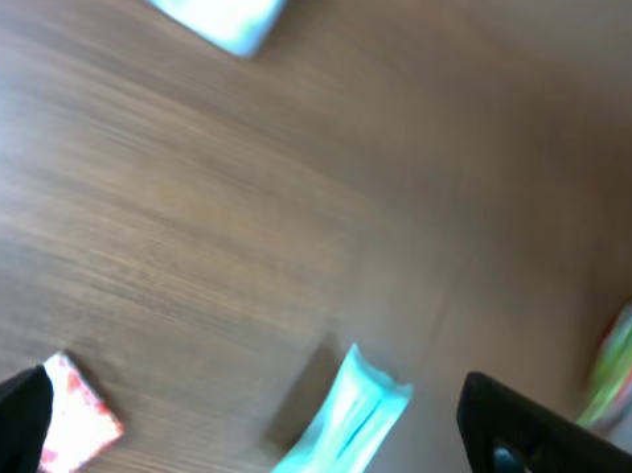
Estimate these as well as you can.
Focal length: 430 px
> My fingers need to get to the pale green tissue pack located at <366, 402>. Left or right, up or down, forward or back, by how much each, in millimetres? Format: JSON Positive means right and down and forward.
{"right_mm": 95, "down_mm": 214, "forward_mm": 204}
